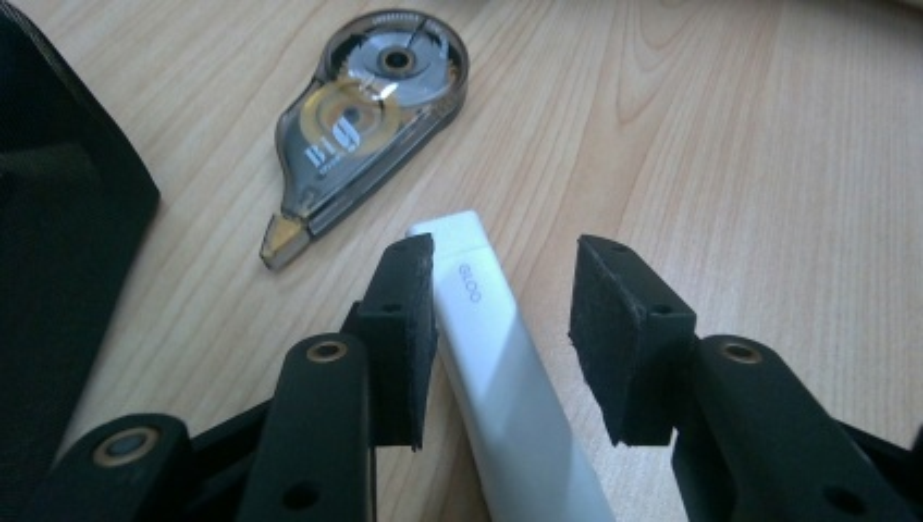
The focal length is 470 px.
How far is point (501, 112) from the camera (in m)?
0.17
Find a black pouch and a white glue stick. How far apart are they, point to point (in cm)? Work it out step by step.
Black pouch: at (79, 190), depth ≈ 10.1 cm
White glue stick: at (540, 483), depth ≈ 9.5 cm
Offset across the image ≈ 11.5 cm
Depth offset = 10.1 - 9.5 = 0.6 cm
Straight-line distance = √(offset across the image² + depth offset²) = √(11.5² + 0.6²) = 11.5 cm
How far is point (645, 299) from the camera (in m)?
0.08
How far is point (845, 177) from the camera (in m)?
0.17
